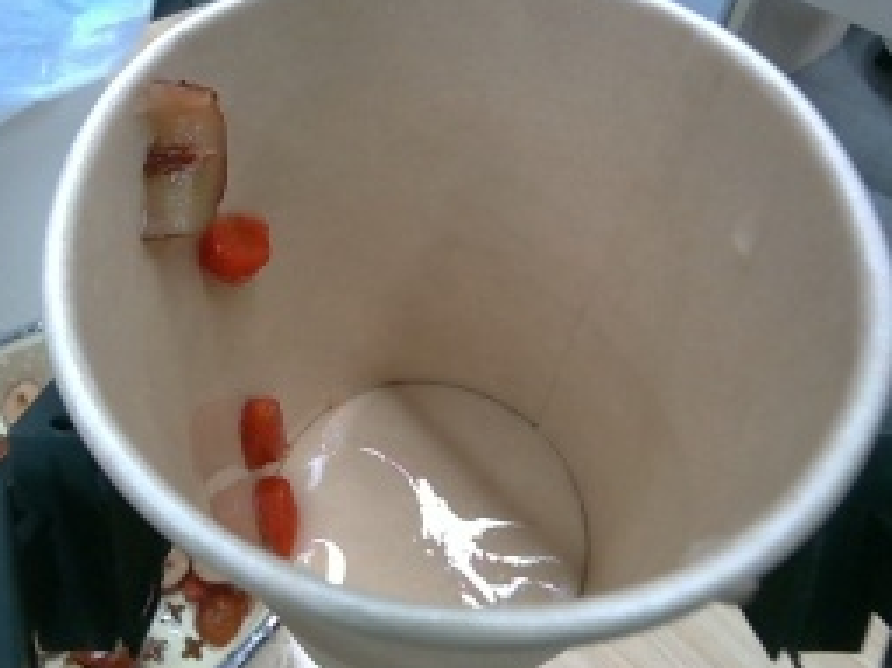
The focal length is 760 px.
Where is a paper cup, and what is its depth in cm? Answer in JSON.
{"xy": [477, 309], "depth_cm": 15.4}
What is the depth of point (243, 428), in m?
0.140
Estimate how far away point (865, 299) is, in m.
0.064
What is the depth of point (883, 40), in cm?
182.7
